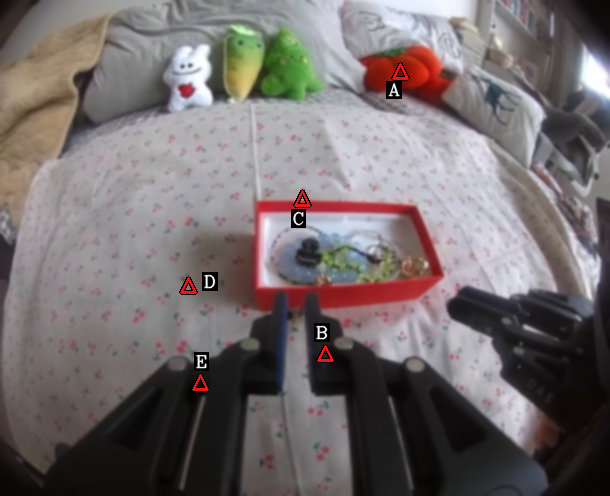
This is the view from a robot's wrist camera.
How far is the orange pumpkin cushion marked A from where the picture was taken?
562 millimetres
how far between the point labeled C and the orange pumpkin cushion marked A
659 millimetres
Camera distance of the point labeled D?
216 millimetres
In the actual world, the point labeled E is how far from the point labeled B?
44 millimetres
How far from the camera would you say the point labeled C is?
293 millimetres
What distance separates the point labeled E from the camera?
63 millimetres
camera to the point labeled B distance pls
74 millimetres
